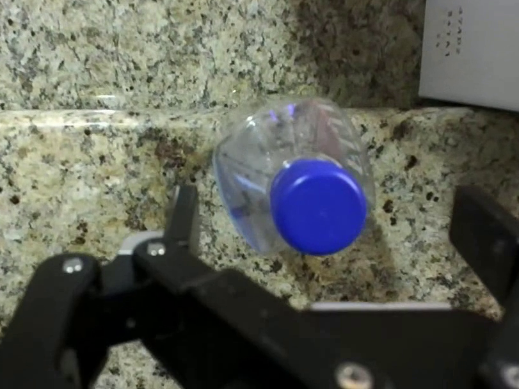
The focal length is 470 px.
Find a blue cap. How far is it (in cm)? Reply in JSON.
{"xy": [316, 192], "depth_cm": 14.4}
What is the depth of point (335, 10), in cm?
42.0
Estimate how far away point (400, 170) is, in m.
0.33
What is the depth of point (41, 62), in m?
0.42
